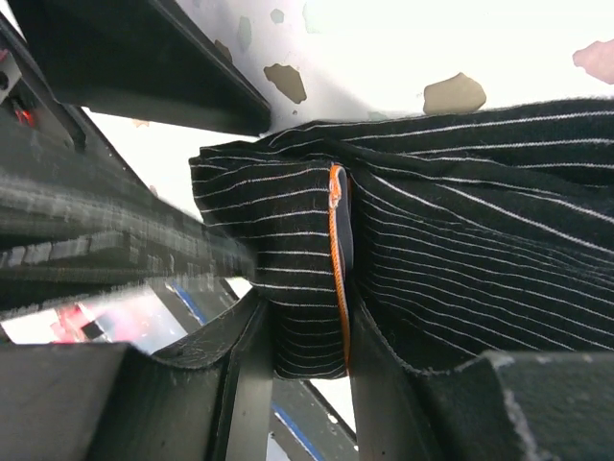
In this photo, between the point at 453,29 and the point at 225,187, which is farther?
the point at 225,187

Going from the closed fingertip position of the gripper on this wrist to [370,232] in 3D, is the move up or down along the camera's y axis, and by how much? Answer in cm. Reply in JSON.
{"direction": "up", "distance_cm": 1.9}

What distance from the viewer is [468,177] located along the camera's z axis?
0.308 feet

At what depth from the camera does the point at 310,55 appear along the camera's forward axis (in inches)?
4.54

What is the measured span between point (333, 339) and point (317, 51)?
0.288ft

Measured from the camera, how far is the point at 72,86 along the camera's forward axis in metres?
0.124

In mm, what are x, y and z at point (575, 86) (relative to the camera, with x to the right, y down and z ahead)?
(54, -31, 78)

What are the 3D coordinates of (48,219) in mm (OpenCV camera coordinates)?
(-49, -3, 68)

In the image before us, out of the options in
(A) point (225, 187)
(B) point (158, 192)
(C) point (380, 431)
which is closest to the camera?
(C) point (380, 431)

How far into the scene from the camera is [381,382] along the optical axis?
68 mm

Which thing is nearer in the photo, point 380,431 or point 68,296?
point 380,431

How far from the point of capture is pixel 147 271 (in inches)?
3.43

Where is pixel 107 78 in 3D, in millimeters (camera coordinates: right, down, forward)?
(-67, -51, 121)

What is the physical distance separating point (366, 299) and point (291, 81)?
76 mm

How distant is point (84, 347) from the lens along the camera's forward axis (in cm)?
3.5

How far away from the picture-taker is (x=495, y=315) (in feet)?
0.321

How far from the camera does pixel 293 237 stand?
10.5 centimetres

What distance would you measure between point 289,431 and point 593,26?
29.5cm

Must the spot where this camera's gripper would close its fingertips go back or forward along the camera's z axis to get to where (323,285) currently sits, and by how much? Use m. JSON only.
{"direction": "back", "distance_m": 0.042}

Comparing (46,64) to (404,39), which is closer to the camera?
(404,39)

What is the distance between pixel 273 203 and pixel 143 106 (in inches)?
2.54

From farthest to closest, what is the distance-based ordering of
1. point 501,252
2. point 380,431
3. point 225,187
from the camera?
1. point 225,187
2. point 501,252
3. point 380,431

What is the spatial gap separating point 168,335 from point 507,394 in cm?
38.5

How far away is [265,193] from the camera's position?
10.6 cm

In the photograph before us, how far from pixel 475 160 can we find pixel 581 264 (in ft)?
0.108

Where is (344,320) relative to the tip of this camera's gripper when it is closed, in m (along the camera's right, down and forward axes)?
(0.010, 0.007, -0.037)

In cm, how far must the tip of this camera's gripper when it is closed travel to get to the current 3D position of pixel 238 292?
9.6
